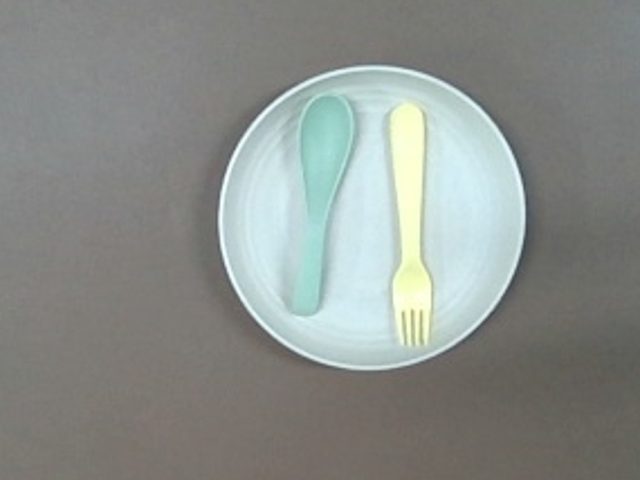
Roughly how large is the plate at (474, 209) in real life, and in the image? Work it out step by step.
Physical span ≈ 20.1 cm
Edge pixels: (218, 217), (524, 217)
Apparent span = 524 - 218 = 306 px
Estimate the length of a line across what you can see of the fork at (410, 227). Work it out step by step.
Physical span ≈ 16.1 cm
Edge pixels: (409, 104), (412, 346)
Apparent span = √((412 - 409)² + (346 - 104)²) = 242 px
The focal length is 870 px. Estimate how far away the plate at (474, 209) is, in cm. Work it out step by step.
Distance = focal length × physical span / apparent span = 870 × 20.1 / 306 = 57.1 cm
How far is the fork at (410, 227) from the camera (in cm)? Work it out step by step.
Distance = focal length × physical span / apparent span = 870 × 16.1 / 242 = 57.9 cm
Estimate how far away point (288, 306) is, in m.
0.60
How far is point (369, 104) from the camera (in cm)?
57.6
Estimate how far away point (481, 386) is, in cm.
60.5
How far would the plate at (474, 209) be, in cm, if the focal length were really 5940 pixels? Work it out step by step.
Distance = focal length × physical span / apparent span = 5940 × 20.1 / 306 = 390.2 cm
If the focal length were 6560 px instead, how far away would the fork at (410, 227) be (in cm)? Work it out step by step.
Distance = focal length × physical span / apparent span = 6560 × 16.1 / 242 = 436.4 cm
